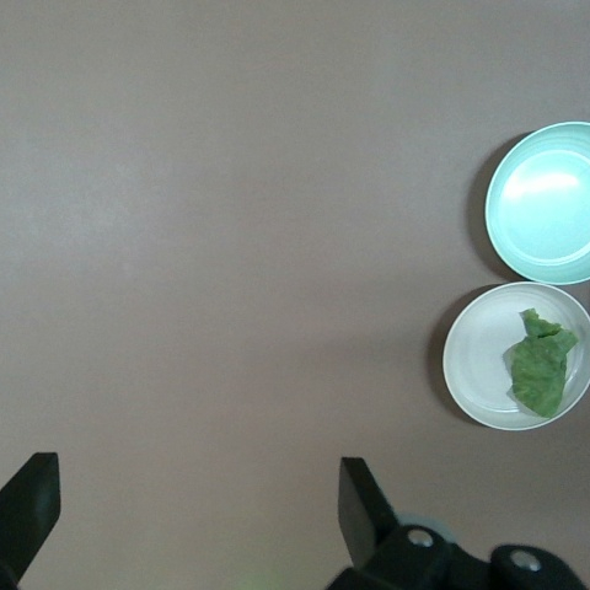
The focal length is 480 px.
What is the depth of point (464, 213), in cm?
61.0
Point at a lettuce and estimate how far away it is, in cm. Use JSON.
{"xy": [541, 364], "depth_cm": 61.5}
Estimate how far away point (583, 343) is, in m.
0.61
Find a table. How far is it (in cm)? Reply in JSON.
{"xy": [198, 491], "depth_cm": 67.0}
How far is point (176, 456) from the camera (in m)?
0.66
